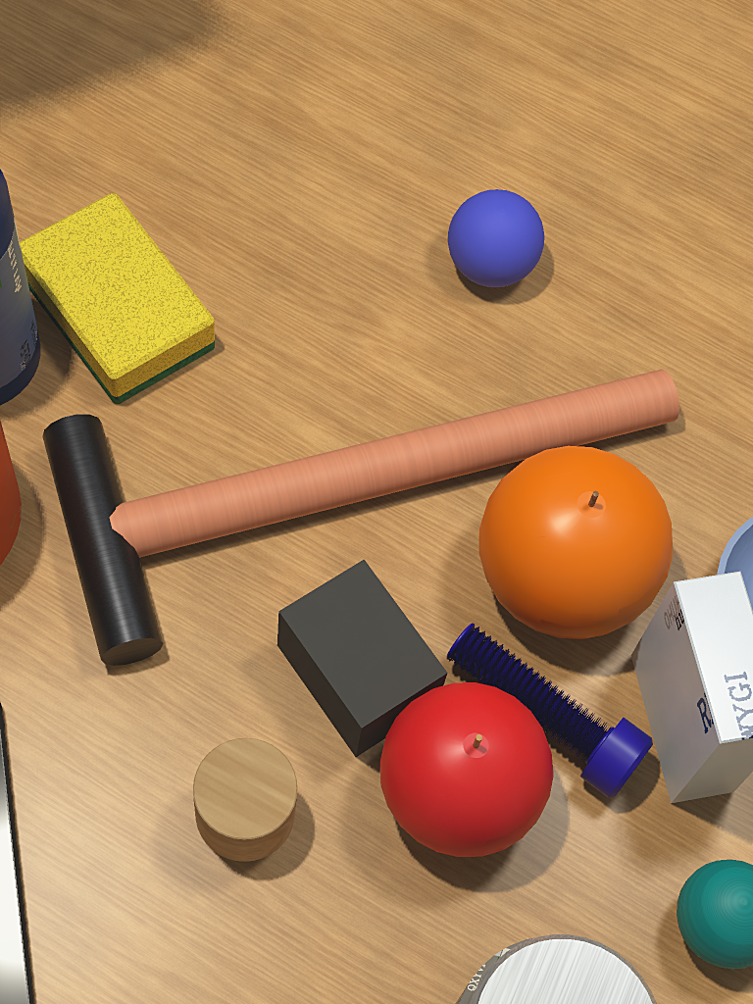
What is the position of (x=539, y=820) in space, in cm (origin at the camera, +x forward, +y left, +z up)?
(73.1, -6.9, -13.4)

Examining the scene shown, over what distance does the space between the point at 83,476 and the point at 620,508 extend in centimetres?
23.1

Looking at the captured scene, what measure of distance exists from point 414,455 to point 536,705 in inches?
4.90

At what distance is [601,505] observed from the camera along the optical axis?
0.711 m

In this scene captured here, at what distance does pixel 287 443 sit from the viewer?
79.9 cm

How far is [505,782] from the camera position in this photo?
67.4cm

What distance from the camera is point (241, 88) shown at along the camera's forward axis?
0.883 meters

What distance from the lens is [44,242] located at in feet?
2.640

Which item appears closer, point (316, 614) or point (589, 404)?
point (316, 614)

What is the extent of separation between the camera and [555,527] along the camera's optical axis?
0.708 metres

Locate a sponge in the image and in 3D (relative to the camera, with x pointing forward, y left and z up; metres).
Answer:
(116, 298), at (0.795, 0.119, 0.093)

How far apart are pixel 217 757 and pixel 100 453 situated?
0.500 feet

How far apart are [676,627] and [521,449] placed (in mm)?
128

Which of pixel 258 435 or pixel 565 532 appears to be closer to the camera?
pixel 565 532

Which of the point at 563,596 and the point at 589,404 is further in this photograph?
the point at 589,404

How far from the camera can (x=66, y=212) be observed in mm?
844

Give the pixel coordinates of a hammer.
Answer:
(299, 488)

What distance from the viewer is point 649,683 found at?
0.743 meters

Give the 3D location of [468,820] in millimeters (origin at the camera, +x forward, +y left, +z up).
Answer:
(674, -35, -123)
